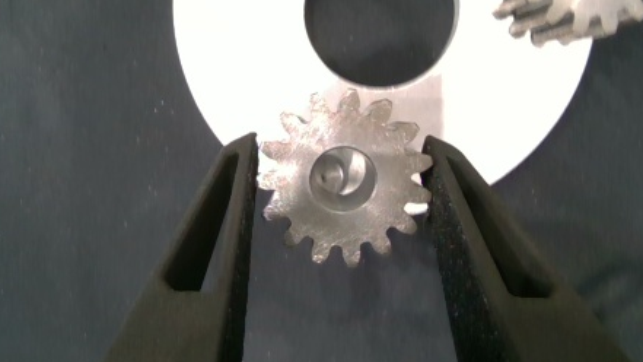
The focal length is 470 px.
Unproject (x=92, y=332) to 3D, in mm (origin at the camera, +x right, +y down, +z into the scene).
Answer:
(-90, 59, 183)

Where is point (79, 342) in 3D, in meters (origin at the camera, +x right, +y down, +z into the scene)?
(-0.096, 0.064, 0.184)

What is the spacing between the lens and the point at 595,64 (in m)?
0.164

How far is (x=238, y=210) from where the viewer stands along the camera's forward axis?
3.73 inches

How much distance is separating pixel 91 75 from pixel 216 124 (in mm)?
49

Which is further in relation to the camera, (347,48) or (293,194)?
(347,48)

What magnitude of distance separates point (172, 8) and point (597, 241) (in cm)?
17.2

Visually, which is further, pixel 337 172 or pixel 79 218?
pixel 79 218

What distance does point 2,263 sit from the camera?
0.580 ft

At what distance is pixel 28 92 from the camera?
0.535 feet

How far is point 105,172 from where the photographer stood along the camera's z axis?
6.66 inches

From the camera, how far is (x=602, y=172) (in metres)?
0.172

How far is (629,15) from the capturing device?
0.126 m

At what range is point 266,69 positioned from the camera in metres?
0.154

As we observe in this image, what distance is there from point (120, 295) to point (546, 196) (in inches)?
6.40

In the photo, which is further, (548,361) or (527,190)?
(527,190)

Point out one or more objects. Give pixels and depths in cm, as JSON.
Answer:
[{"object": "white round disc", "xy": [226, 5], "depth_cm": 14.9}]

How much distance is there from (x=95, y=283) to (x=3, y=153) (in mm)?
59
